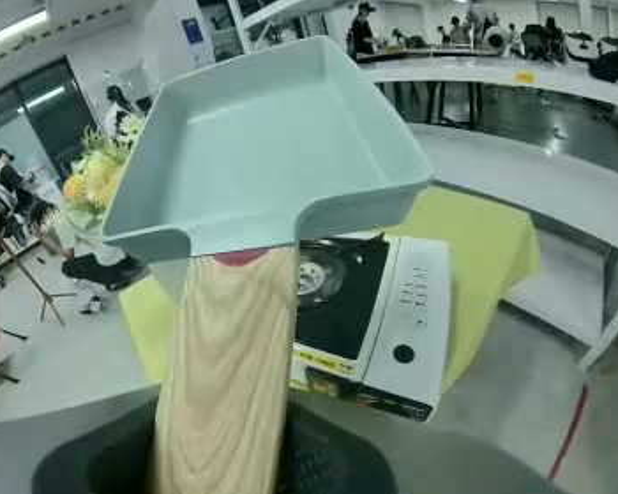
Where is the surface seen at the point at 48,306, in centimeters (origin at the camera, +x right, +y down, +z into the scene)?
(-227.9, 55.7, 161.1)

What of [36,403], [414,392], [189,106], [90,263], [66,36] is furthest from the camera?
[66,36]

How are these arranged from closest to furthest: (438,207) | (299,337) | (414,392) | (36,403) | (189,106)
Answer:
1. (189,106)
2. (414,392)
3. (299,337)
4. (438,207)
5. (36,403)

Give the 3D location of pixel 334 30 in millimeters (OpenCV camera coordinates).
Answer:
(875, -4728, 5228)

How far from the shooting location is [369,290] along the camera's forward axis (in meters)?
0.359

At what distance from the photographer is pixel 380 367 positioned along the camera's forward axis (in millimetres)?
273

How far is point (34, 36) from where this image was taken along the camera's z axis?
175.3 cm

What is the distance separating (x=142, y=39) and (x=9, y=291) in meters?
4.266

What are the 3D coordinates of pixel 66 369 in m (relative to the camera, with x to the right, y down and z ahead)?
(-1.464, 0.811, 1.124)

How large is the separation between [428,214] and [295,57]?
523mm

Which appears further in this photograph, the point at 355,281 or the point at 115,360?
the point at 115,360

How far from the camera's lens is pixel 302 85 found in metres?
0.200

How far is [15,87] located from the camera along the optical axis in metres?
1.992

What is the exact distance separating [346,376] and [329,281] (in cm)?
13.8

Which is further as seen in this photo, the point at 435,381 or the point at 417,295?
the point at 417,295

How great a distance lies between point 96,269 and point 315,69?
2.065 m

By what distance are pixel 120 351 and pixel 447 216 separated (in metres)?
1.696

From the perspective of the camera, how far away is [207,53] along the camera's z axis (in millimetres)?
3890

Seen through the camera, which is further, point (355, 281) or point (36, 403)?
point (36, 403)

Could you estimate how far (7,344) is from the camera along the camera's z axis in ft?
4.019

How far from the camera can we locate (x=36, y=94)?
2266 mm

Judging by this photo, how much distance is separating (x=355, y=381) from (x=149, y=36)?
16.867 feet

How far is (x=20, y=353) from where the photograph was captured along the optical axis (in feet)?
3.847
